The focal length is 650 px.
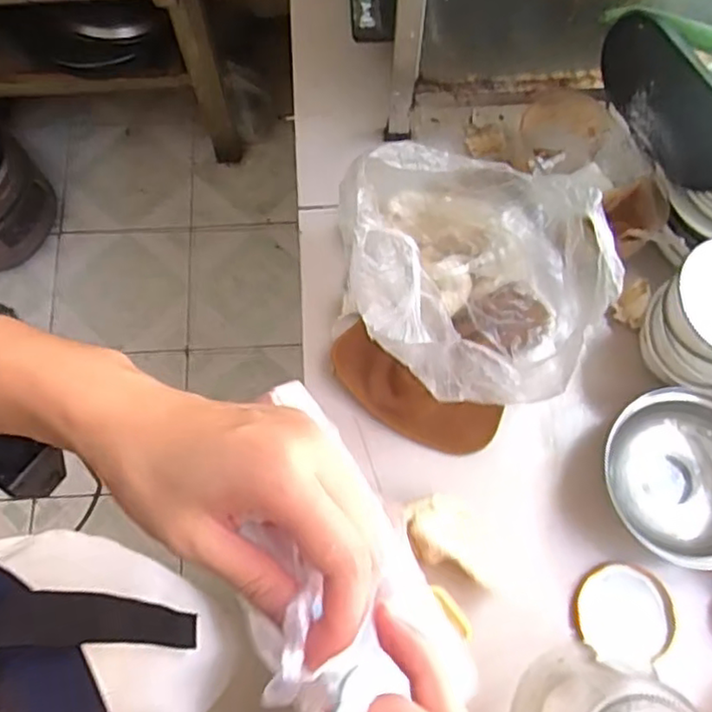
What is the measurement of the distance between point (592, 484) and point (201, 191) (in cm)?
112.2

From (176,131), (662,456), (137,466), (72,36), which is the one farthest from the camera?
(176,131)

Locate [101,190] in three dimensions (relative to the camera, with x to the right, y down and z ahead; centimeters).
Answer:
(-55.8, -36.4, 143.2)

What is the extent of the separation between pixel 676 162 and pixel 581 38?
0.153 m

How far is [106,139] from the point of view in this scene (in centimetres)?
148.5

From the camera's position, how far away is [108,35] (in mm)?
1123

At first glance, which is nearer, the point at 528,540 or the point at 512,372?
the point at 512,372

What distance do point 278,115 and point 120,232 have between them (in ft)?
1.411

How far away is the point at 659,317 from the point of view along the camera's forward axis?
0.579m

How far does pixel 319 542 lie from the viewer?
9.31 inches

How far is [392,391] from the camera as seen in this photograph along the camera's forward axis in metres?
0.632

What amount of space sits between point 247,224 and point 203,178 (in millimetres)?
153

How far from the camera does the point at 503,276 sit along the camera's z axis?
24.46 inches

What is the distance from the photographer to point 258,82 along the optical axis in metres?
1.394

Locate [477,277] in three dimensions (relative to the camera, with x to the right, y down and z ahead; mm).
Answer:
(117, -75, 626)

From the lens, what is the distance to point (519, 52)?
0.627 meters

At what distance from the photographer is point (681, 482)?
0.583m

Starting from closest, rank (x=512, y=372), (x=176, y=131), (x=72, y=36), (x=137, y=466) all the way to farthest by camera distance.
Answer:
(x=137, y=466)
(x=512, y=372)
(x=72, y=36)
(x=176, y=131)

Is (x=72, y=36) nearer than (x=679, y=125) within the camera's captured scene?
No

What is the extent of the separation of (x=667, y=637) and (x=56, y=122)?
1541mm

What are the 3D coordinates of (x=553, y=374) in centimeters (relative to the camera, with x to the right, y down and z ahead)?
(15.7, 1.5, 51.6)

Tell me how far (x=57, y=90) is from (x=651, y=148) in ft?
3.618

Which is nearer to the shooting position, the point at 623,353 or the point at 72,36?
the point at 623,353
